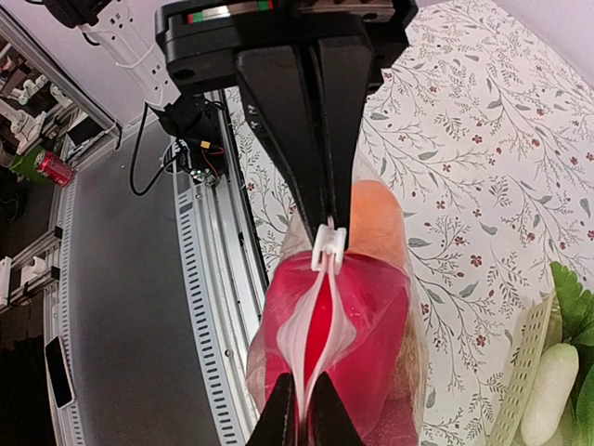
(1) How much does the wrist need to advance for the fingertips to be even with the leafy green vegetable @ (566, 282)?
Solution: Along where the gripper points, the separation between its tips and the leafy green vegetable @ (566, 282) is 127 millimeters.
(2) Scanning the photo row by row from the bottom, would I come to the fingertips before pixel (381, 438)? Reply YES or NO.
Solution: NO.
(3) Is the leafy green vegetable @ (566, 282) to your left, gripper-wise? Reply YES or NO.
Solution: NO
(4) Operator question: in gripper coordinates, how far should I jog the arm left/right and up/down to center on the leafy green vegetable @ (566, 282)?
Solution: To center the leafy green vegetable @ (566, 282) on the tool axis, the gripper moves 275 millimeters to the right and 72 millimeters down.
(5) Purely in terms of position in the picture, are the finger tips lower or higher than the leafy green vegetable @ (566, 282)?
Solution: In the picture, the finger tips appear lower than the leafy green vegetable @ (566, 282).
